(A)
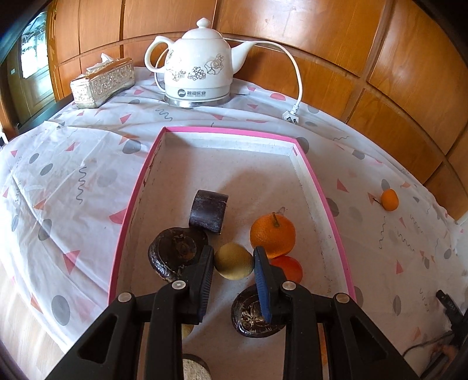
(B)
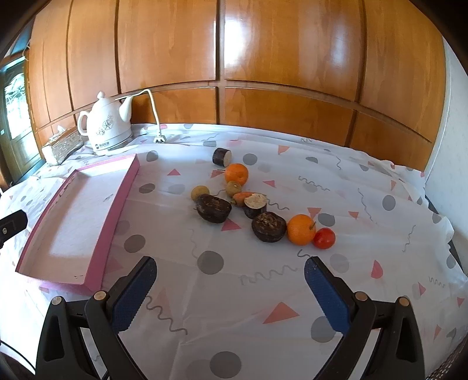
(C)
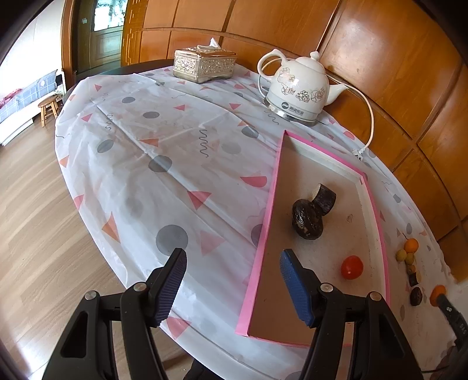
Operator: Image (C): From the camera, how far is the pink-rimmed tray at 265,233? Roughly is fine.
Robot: 153mm
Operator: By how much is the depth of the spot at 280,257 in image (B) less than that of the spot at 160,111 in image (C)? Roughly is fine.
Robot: 80mm
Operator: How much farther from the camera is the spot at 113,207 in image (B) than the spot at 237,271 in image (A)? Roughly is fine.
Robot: 108mm
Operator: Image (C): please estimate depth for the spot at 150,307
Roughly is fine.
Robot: 62mm
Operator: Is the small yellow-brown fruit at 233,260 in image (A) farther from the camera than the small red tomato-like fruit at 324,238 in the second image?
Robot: no
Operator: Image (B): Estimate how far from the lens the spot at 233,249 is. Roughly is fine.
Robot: 208mm
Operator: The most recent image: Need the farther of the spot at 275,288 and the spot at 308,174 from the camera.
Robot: the spot at 308,174
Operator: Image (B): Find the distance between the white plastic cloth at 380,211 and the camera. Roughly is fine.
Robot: 250mm
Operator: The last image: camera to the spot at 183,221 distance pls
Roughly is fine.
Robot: 168mm
